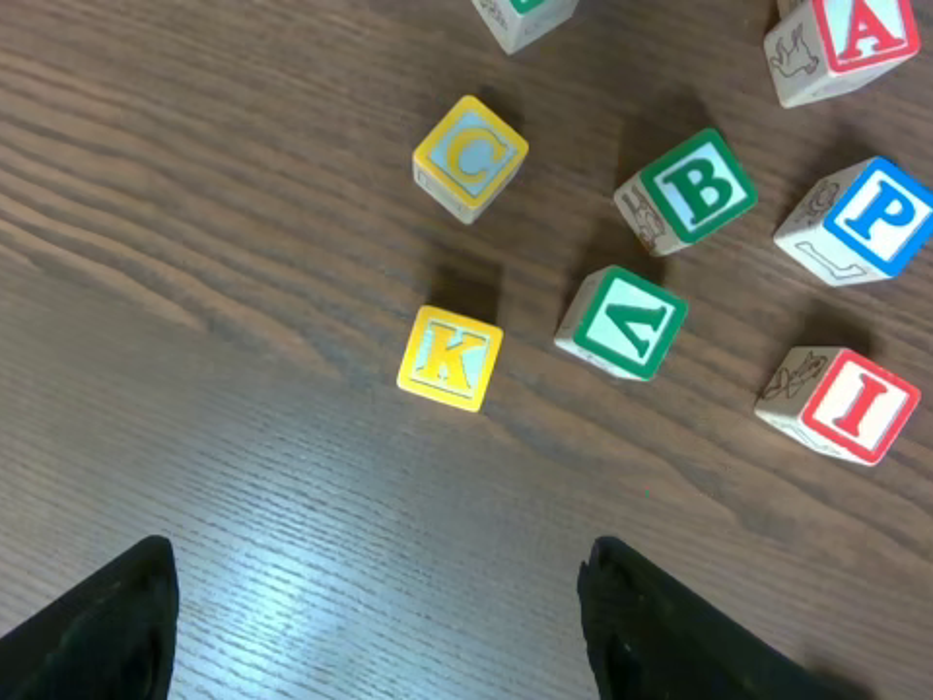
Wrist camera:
<question>If a detector's box slid from the yellow cube seen at (453,341) onto the green-faced cube seen at (691,193) by mistake, did it slide left or right?</question>
<answer>Right</answer>
<question>Splitting the picture with one vertical line so the red-faced cube seen at (838,401) and the yellow cube seen at (453,341) land on different sides, which side gets the yellow cube seen at (453,341): right or left?</question>
<answer>Left</answer>
<question>A horizontal line sweeps up the photo from the bottom edge. Which of the yellow cube seen at (453,341) or the green-faced cube seen at (691,193) does it touch first?</question>
<answer>The yellow cube</answer>
<question>In this photo, which edge of the green-faced cube seen at (691,193) faces toward the red-faced cube seen at (838,401): left or right?</question>
<answer>Right</answer>
